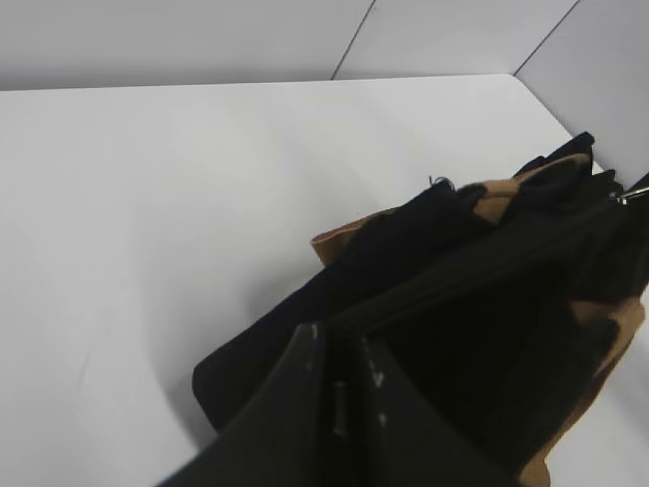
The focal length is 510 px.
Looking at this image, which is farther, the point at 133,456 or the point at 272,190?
the point at 272,190

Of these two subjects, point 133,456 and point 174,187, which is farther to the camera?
point 174,187

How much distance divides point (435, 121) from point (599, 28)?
33.5cm

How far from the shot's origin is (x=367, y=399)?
0.084 metres

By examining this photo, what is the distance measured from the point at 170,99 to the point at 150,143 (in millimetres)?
56

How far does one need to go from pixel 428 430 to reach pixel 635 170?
2.716 ft

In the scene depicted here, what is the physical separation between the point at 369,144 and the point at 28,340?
0.356 metres

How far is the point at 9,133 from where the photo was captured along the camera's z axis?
1.171 ft

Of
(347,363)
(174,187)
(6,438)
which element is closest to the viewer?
(347,363)

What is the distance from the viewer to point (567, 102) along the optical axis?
79.6cm

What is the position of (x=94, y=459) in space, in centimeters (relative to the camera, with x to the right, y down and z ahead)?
(-12.3, 11.6, 28.0)

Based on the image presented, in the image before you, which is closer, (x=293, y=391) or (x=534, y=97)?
(x=293, y=391)

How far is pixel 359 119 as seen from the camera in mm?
545

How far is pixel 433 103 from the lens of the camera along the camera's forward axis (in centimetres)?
62.8

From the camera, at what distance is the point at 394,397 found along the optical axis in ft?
0.277

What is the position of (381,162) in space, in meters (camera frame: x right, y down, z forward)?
(0.059, -0.084, 0.524)

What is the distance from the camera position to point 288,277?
39.7 centimetres

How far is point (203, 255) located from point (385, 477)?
0.326 m

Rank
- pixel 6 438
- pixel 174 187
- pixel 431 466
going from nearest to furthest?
pixel 431 466, pixel 6 438, pixel 174 187

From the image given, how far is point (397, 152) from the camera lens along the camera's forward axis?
545 millimetres

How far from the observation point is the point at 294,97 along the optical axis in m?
0.516

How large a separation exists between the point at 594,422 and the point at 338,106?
1.283 feet

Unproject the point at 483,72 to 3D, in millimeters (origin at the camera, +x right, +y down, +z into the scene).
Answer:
(227, -245, 720)
